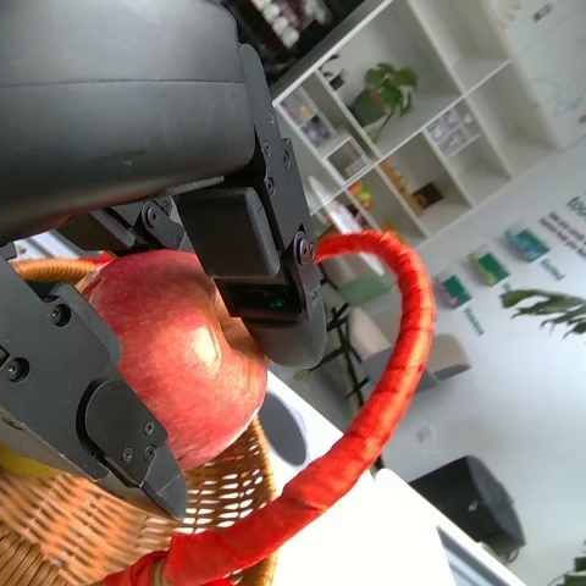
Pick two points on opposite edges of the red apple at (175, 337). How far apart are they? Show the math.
Actual size ≈ 6.6 cm
Edges: (124, 257), (238, 435)
Size in the image = sqrt((238 - 124)^2 + (435 - 257)^2) = 211 px
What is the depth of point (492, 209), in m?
3.517
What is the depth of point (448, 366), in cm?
264.2
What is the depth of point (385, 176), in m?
3.663
